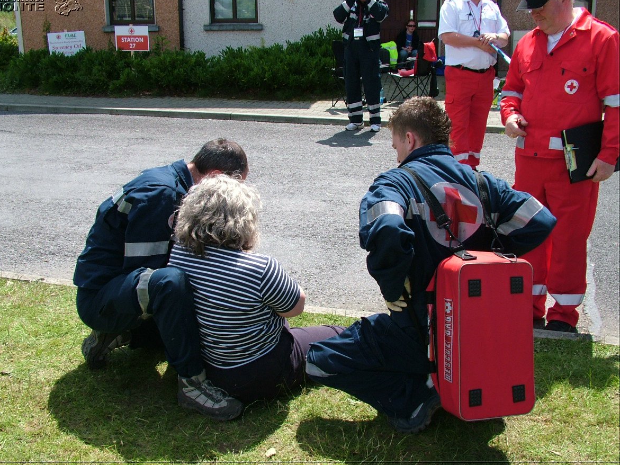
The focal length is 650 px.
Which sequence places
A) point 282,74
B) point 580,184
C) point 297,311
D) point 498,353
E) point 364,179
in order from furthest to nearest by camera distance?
point 282,74
point 364,179
point 580,184
point 297,311
point 498,353

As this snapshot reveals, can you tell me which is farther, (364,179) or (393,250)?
(364,179)

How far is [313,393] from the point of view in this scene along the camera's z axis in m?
3.51

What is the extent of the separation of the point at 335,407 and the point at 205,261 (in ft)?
3.42

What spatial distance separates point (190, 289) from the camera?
311cm

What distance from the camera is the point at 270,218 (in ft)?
21.5

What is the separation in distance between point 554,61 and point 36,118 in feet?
35.6

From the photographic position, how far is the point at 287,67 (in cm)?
1368

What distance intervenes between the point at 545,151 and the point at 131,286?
2.59 meters

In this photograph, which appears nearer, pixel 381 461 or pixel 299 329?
pixel 381 461

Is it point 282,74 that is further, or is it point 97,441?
point 282,74

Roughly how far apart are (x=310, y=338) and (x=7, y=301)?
2382mm

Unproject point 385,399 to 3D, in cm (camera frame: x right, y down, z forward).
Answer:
(37, 81, 316)

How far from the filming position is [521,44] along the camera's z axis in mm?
4231

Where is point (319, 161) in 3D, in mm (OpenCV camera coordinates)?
(129, -958, 8768)

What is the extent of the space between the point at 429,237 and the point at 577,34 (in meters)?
1.79

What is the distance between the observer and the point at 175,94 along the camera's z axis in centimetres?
1449

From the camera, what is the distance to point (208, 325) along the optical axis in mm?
3165

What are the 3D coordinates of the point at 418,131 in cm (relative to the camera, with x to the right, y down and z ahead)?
(52, -49, 314)

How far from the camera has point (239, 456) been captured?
3.02 m

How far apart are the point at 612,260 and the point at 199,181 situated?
3745 millimetres

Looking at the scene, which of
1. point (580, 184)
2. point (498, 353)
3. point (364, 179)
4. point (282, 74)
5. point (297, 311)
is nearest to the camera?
point (498, 353)

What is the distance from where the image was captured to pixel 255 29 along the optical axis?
641 inches
